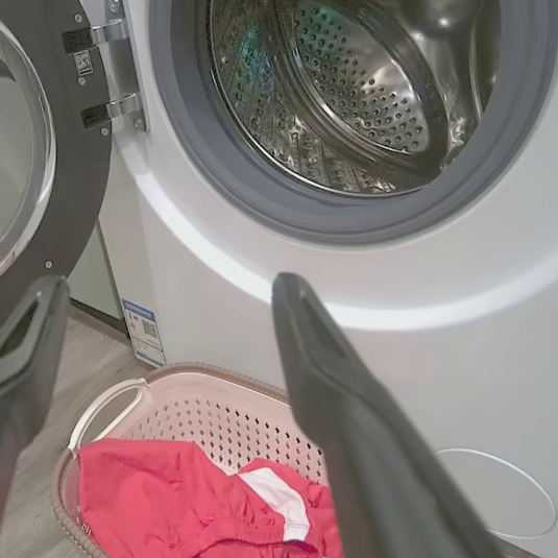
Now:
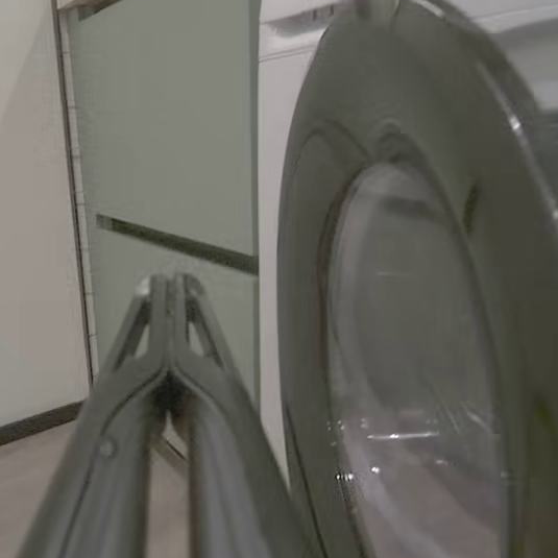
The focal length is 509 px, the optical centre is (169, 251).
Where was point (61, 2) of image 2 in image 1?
out of view
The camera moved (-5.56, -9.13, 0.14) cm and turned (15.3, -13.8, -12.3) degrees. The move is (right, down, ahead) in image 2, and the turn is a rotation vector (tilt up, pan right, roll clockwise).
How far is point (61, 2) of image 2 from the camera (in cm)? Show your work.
In image 1: out of view, so can't triangulate
Estimated depth: about 100.6 cm
